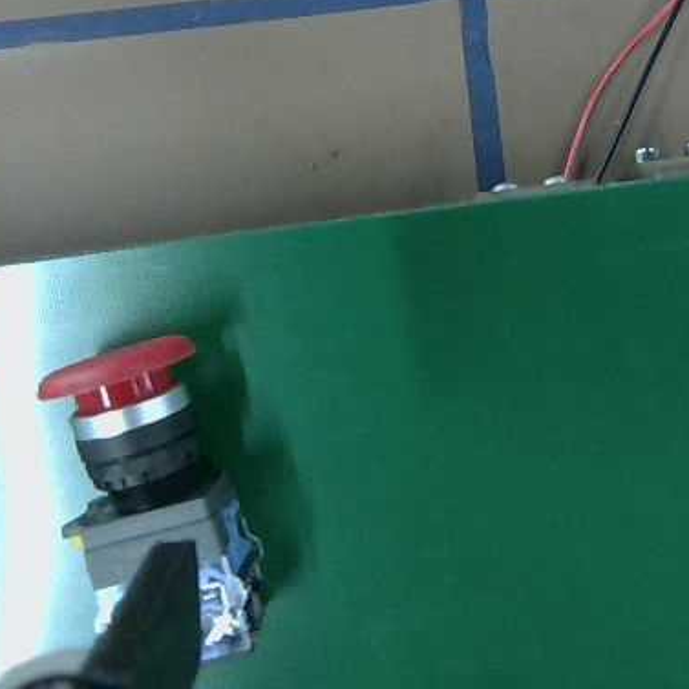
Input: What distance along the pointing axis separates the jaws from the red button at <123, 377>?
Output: 6 cm.
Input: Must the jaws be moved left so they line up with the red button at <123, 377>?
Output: Yes.
